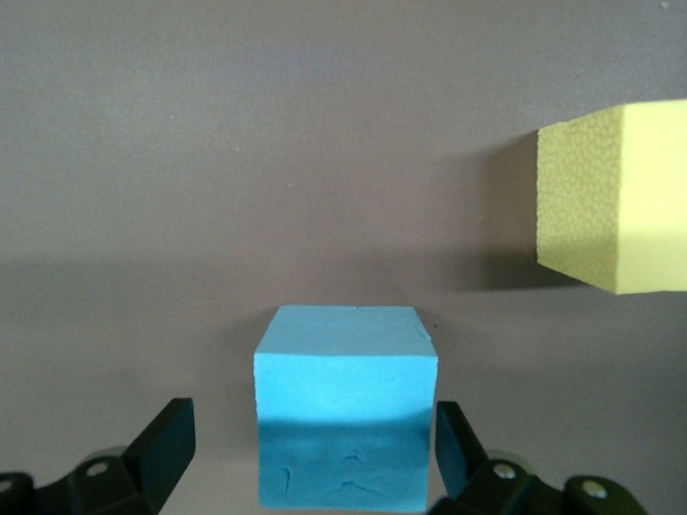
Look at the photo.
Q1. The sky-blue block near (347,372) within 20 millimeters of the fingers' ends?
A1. No

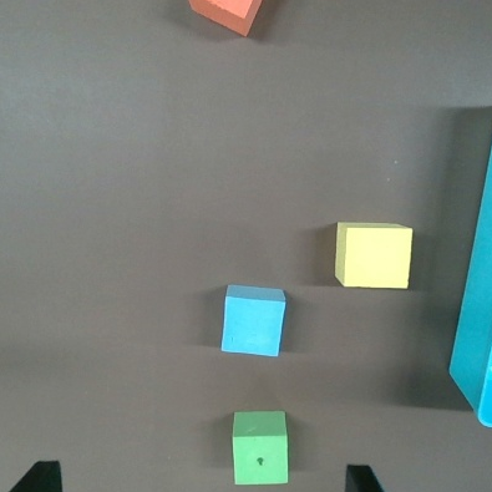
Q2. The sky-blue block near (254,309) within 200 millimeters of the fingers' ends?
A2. No

